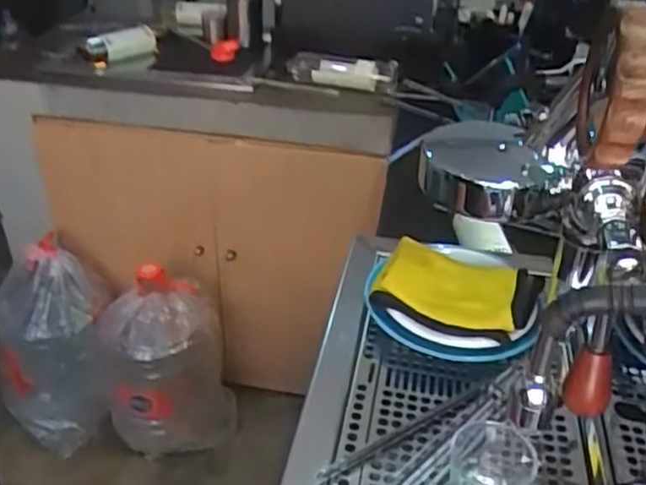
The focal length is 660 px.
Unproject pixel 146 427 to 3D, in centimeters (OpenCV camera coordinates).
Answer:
(-44.8, 46.8, 168.0)

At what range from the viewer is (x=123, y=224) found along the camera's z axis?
1756mm

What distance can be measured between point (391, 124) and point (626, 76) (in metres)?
1.185

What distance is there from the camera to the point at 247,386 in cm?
189.1

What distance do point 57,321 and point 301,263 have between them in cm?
60.2

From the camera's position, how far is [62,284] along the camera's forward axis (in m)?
1.599

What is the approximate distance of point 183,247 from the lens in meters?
1.711

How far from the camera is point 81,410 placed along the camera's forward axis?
1753 millimetres

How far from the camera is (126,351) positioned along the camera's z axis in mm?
1529

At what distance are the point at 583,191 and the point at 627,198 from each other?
0.026 m

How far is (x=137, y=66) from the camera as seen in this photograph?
169.4 centimetres

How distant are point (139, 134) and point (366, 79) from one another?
0.561m

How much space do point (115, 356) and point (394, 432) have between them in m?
1.226

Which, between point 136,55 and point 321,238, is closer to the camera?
point 321,238

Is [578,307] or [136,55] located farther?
[136,55]

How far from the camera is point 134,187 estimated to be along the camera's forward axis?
1688 millimetres

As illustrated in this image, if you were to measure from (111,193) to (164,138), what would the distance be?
0.882ft

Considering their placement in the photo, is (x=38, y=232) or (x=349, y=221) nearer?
(x=349, y=221)

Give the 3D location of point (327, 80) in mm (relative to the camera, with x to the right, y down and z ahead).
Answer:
(11, -395, 1606)

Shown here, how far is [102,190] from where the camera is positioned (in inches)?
68.37

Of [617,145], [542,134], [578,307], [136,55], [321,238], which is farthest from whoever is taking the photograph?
[136,55]

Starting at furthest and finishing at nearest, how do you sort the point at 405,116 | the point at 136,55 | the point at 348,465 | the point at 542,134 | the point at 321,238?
the point at 136,55 > the point at 321,238 > the point at 405,116 > the point at 348,465 > the point at 542,134

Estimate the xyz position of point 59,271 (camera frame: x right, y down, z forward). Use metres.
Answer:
(-0.629, 0.070, 1.585)
